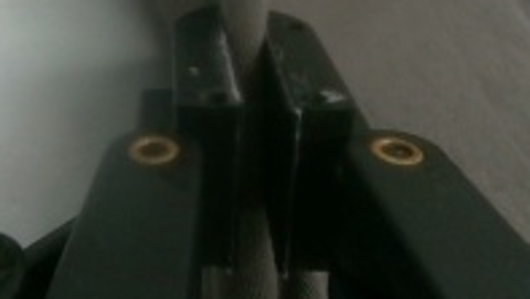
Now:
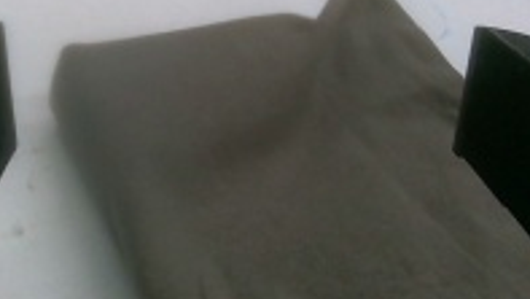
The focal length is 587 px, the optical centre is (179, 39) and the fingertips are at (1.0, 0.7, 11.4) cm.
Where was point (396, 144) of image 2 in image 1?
[456, 0]
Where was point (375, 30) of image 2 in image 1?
out of view
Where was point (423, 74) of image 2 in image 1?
out of view
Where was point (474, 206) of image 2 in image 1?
out of view
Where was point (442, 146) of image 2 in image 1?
[505, 18]
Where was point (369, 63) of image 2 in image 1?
out of view
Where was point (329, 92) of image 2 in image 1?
out of view
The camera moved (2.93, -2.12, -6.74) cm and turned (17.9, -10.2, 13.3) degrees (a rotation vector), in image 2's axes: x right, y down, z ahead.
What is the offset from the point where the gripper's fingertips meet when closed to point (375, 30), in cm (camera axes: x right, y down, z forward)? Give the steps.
Same point in image 1: out of view, so can't triangulate
Depth ~ 27.2 cm
Right of the camera = (x - centre x) * depth / focal length = (375 - 179) * 27.2 / 587 = 9.1 cm
Down from the camera = (y - centre y) * depth / focal length = (30 - 39) * 27.2 / 587 = -0.4 cm
From the fingertips = (right, down, depth) - fingertips = (9.1, -0.4, 27.2) - (1.0, 0.7, 11.4) = (8.1, -1.1, 15.8) cm
Is that point where the fingertips would close? no
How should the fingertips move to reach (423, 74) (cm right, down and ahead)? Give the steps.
Same point in image 1: out of view, so can't triangulate
Depth ~ 25.3 cm
Right of the camera = (x - centre x) * depth / focal length = (423 - 179) * 25.3 / 587 = 10.5 cm
Down from the camera = (y - centre y) * depth / focal length = (74 - 39) * 25.3 / 587 = 1.5 cm
From the fingertips = (right, down, depth) - fingertips = (10.5, 1.5, 25.3) - (1.0, 0.7, 11.4) = (9.5, 0.8, 13.9) cm
Is that point where the fingertips would close? no
